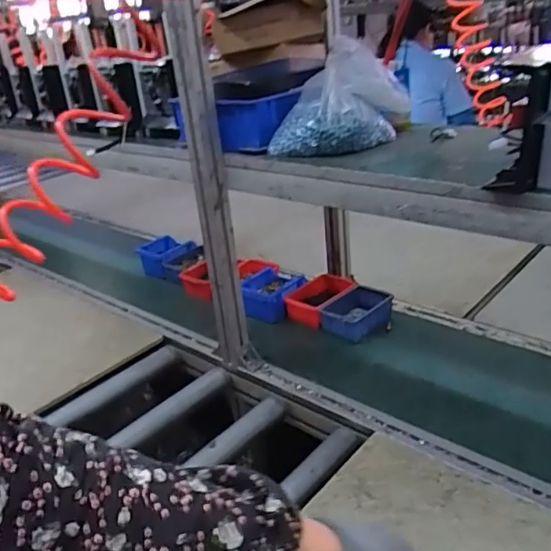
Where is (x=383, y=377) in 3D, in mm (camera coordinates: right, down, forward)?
(191, 182, 984)

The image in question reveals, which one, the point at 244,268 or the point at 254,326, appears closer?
the point at 254,326

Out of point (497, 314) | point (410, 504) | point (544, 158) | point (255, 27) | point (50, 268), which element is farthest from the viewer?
point (50, 268)

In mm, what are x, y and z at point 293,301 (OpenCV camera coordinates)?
(37, 54, 1174)

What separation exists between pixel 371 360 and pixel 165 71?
2.178ft

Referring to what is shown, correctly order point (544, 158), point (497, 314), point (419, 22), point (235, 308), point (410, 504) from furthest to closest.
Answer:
point (419, 22) → point (497, 314) → point (235, 308) → point (410, 504) → point (544, 158)

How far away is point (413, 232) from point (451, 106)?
1032 mm

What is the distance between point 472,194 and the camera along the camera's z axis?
0.658 metres

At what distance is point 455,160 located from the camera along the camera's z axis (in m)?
0.718

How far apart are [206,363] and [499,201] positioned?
0.715 metres

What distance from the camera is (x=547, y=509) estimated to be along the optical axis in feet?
2.325

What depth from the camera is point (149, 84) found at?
108.4cm

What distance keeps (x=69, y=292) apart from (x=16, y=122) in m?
0.466

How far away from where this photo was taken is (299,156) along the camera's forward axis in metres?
0.846

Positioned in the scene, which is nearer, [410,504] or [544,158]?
[544,158]

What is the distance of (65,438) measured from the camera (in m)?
0.344

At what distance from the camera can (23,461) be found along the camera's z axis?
31.2 cm

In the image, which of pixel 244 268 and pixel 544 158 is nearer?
pixel 544 158

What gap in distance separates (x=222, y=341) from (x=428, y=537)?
1.694ft

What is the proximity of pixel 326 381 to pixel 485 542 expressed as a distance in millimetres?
394

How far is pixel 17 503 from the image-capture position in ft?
1.001

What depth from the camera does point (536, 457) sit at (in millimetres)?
776

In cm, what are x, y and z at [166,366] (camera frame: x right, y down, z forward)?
(-23.1, 19.4, 117.8)
